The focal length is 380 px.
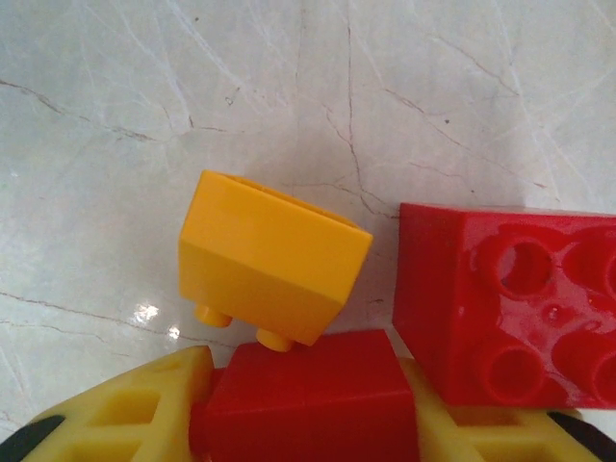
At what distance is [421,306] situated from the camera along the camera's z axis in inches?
2.96

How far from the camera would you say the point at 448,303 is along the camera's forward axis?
61 mm

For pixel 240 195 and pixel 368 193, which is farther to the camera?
pixel 368 193

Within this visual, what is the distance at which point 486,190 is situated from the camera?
95 mm

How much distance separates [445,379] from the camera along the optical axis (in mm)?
61

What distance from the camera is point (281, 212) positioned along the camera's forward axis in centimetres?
6.4

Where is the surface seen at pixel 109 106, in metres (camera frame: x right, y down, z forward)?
(-0.048, -0.031, 0.093)

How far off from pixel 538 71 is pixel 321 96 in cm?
5.3

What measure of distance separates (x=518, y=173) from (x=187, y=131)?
0.083 metres

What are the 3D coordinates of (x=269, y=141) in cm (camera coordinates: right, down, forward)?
(-0.8, -2.3, 9.4)

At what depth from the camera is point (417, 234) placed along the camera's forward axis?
0.080m

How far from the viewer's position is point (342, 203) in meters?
0.095

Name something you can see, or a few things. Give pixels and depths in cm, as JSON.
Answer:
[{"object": "tipped yellow lego", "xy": [269, 255], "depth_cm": 6.5}, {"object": "worktop", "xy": [289, 77], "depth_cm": 9.2}, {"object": "red lego", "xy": [308, 409], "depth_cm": 6.4}]

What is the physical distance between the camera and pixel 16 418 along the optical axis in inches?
4.07

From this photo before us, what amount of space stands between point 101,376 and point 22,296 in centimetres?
3.0

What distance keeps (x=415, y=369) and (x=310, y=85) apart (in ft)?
0.228

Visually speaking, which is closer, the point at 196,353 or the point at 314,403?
the point at 314,403
